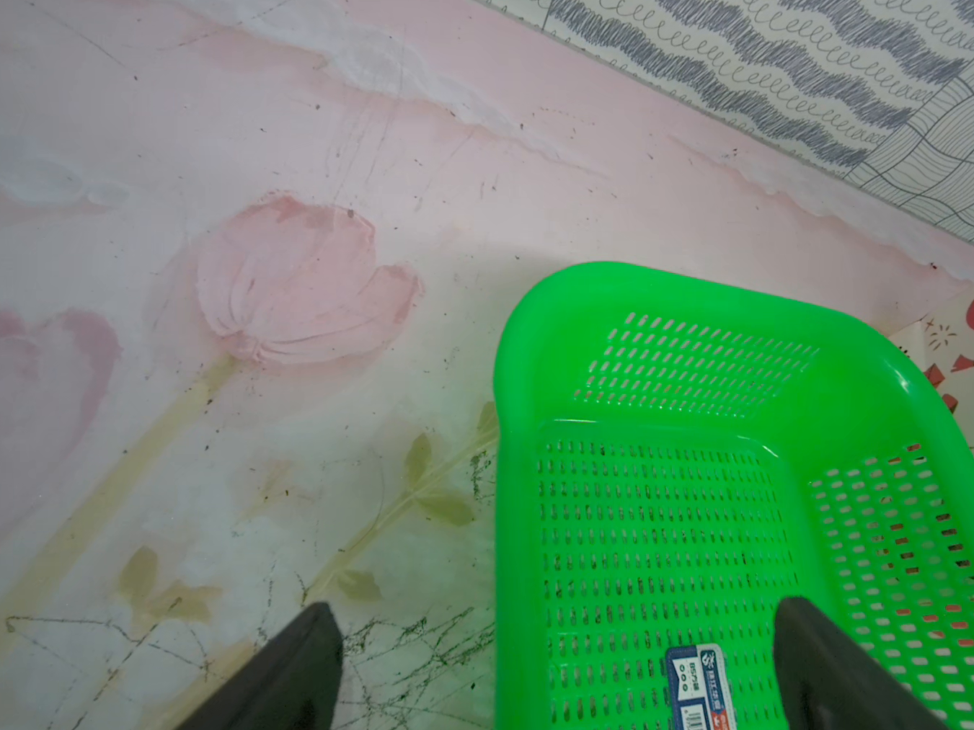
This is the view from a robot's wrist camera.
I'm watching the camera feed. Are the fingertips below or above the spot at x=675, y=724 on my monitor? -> above
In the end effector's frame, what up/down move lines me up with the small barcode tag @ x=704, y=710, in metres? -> 0.167 m down
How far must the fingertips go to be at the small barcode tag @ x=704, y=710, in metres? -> 0.197 m
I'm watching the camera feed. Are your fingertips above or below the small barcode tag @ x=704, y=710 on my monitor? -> above
